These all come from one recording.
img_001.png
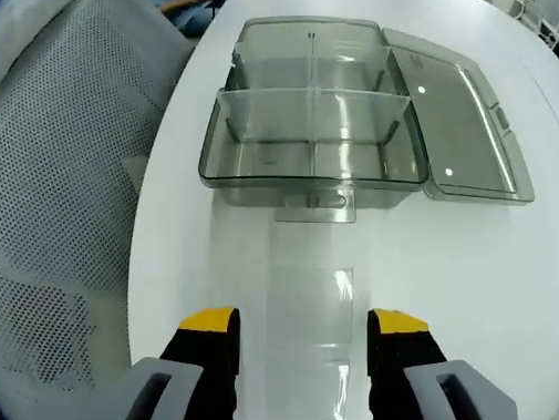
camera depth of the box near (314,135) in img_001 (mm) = 158
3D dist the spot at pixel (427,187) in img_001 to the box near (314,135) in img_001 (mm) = 86
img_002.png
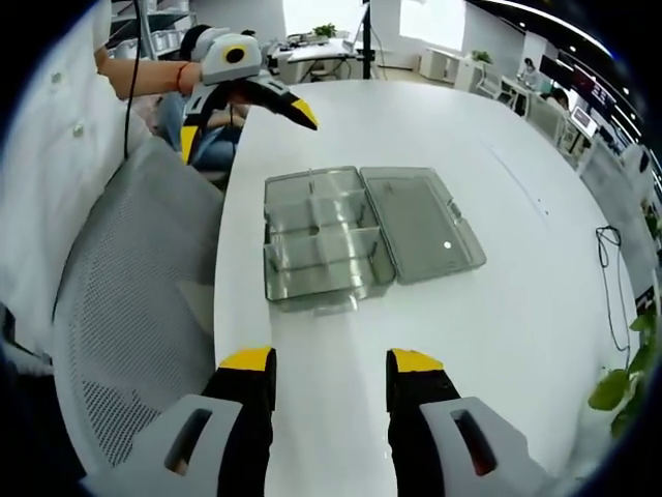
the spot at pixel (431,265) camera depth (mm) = 209
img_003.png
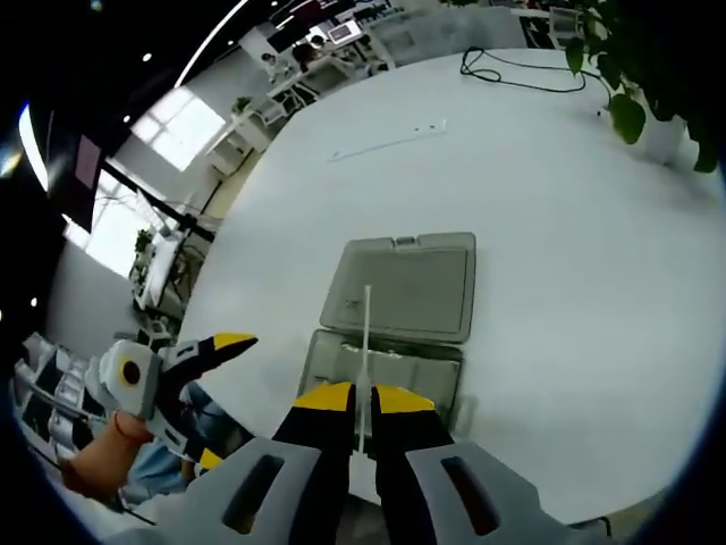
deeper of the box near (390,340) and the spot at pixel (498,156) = spot at pixel (498,156)
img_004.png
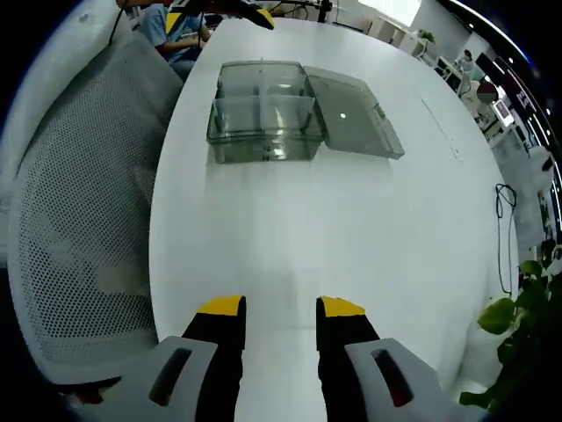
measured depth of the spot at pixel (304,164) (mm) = 205
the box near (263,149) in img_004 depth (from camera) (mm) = 173
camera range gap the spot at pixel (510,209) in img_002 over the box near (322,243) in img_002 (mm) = 72
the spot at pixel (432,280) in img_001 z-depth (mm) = 123
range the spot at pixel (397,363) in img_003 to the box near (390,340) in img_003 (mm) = 38
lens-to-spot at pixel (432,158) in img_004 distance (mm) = 247
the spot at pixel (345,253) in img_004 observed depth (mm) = 180
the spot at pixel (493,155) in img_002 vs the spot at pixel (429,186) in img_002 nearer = spot at pixel (429,186) in img_002
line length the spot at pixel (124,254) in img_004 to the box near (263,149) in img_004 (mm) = 181
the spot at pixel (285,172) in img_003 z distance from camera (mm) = 614
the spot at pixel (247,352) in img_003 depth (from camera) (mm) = 373
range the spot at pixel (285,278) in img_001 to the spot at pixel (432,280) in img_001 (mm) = 95
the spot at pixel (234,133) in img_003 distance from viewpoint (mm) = 3447
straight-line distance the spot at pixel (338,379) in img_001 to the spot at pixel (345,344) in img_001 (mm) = 25
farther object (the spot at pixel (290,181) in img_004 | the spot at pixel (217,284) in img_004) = spot at pixel (290,181) in img_004
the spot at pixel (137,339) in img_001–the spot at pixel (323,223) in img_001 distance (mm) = 160
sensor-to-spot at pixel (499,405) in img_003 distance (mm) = 173
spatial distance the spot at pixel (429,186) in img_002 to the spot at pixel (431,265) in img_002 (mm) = 123
